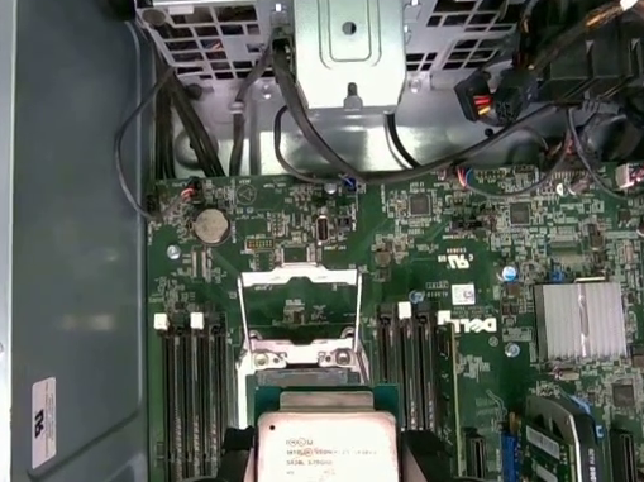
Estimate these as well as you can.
required jaw opening for the finned heatsink (centimetres) = 4.7
the cpu cover camera range (centimetres) = 29.7
real distance the finned heatsink at pixel (580, 318) to the cpu cover at pixel (299, 277) (centimetres) = 15.9
